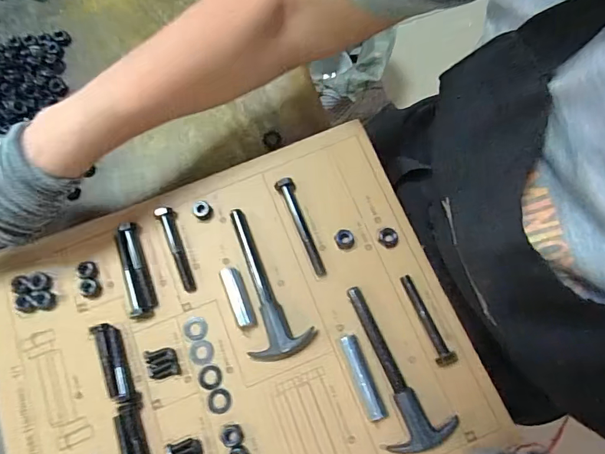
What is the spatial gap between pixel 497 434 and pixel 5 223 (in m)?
0.400

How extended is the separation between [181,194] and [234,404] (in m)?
0.188

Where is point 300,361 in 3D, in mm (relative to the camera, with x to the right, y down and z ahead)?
(-2, 111, 352)

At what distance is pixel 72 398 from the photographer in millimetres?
352

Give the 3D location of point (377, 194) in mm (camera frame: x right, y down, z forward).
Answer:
(69, -29, 389)

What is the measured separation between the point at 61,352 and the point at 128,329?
59mm

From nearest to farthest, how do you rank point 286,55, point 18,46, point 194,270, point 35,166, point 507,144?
point 507,144 < point 35,166 < point 286,55 < point 194,270 < point 18,46

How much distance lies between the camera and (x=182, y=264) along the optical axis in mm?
377

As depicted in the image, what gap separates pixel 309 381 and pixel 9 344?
0.257 metres

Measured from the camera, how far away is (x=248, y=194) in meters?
0.388

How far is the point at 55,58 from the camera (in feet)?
1.541

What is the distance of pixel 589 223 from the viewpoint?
0.232 m

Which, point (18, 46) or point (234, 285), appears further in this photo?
point (18, 46)

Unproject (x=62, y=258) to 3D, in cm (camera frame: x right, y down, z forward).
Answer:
(-21.5, 2.8, 38.1)

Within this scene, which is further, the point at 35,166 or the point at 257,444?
the point at 257,444

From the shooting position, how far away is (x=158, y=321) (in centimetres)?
36.5

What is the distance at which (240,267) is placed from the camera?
374 millimetres

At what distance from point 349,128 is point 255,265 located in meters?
0.155

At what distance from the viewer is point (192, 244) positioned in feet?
1.254

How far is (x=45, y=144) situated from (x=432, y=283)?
1.039 ft

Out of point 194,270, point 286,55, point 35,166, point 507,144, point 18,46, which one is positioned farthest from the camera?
point 18,46

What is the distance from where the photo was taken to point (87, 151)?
30.8cm

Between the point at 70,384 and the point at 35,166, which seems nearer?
the point at 35,166
